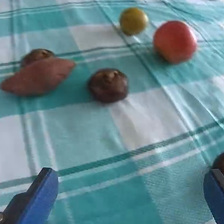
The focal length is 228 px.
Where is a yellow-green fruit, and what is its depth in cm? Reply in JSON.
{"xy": [132, 20], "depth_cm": 34.4}
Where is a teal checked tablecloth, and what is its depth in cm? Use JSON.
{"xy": [94, 146], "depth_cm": 22.5}
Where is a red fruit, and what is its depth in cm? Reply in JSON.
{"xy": [175, 40], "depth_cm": 29.8}
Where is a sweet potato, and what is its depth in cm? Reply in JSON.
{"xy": [38, 82], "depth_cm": 22.6}
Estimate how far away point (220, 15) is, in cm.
53.9
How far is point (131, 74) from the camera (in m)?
0.305
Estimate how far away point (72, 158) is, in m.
0.211
